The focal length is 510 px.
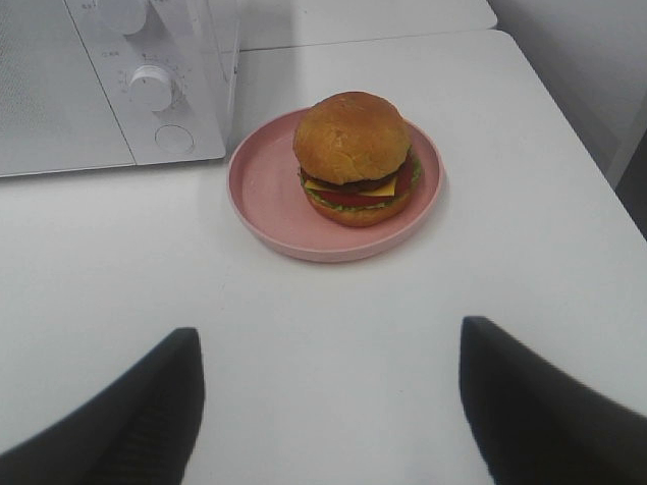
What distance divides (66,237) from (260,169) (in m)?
0.19

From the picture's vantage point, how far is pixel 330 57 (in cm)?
67.4

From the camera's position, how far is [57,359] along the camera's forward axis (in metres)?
0.40

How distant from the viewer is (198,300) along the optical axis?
1.408ft

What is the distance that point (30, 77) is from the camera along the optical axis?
439 mm

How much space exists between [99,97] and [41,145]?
8.7cm

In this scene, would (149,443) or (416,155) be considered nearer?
(149,443)

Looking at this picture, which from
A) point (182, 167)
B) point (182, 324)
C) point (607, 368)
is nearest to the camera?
point (607, 368)

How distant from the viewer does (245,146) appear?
51.1 cm

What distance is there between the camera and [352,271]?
0.44 meters

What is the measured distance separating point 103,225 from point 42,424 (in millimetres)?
190

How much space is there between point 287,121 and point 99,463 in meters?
0.50

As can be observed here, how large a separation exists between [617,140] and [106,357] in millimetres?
645

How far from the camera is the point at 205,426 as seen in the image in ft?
1.19

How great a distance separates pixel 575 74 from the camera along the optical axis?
27.53 inches

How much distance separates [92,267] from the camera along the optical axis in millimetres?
459

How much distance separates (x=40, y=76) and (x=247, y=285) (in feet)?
0.83

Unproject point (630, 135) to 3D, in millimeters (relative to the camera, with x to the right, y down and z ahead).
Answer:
(385, -135, 642)

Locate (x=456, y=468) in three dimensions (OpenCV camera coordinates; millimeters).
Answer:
(85, 144, 335)

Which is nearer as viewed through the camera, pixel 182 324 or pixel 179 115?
pixel 182 324

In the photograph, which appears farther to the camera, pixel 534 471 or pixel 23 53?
pixel 23 53

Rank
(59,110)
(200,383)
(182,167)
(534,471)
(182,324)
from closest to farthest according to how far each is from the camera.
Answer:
(534,471)
(200,383)
(182,324)
(59,110)
(182,167)

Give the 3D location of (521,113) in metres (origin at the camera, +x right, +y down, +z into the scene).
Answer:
(0.223, -0.146, 0.575)
